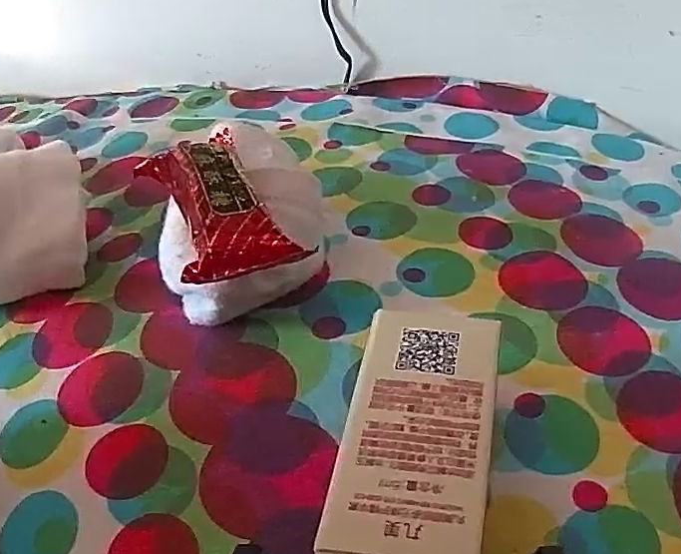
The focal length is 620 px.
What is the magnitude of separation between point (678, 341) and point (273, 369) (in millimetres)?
120

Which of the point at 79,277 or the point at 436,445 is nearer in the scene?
the point at 436,445

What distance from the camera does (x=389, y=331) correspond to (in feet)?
0.44

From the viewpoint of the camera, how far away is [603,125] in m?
0.27

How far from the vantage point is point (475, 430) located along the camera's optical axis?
11.2cm

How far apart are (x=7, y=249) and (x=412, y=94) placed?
0.20m

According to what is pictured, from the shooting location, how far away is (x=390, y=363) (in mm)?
126

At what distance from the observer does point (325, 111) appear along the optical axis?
0.962 ft

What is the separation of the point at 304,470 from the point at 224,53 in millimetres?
261

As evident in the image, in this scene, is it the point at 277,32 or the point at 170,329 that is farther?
the point at 277,32

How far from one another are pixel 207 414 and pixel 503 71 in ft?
0.71

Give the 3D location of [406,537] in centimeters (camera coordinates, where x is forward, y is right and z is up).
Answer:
(9.8, 1.1, -4.4)

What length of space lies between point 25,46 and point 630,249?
1.291 feet

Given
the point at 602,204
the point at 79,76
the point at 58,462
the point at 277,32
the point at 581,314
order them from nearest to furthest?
1. the point at 58,462
2. the point at 581,314
3. the point at 602,204
4. the point at 277,32
5. the point at 79,76

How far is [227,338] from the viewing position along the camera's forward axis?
179mm

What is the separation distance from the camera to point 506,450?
140mm

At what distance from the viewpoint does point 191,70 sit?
0.34m

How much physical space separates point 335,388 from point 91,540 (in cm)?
7.5

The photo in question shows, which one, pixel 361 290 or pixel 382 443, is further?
pixel 361 290

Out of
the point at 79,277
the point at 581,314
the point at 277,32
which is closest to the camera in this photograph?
the point at 581,314

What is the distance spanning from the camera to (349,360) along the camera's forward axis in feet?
0.55

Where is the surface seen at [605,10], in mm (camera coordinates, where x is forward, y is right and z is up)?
(241, 114, 126)

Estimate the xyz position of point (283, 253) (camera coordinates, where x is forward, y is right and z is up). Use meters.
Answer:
(0.150, -0.014, 0.006)
